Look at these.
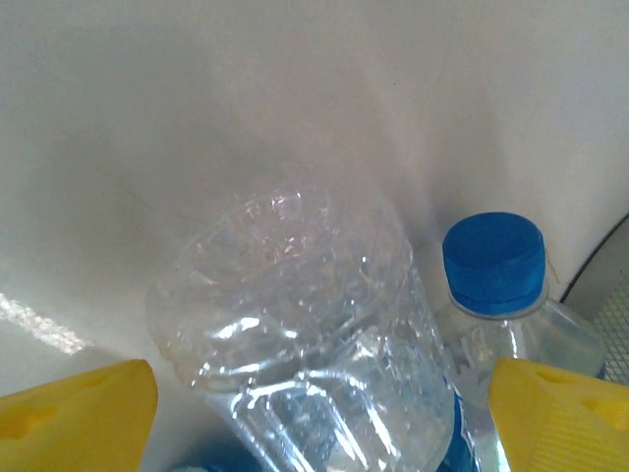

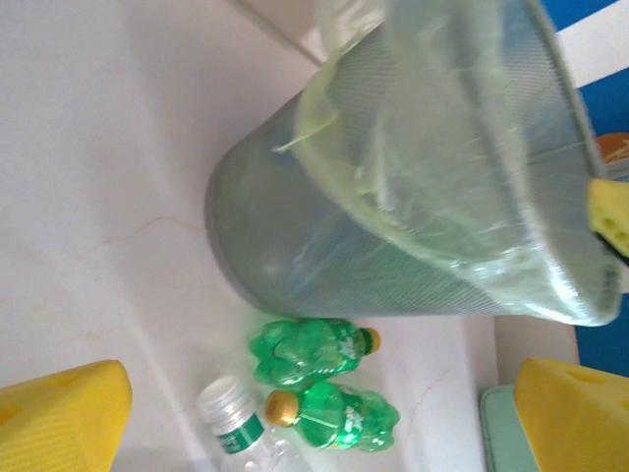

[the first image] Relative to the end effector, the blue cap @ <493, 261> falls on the right.
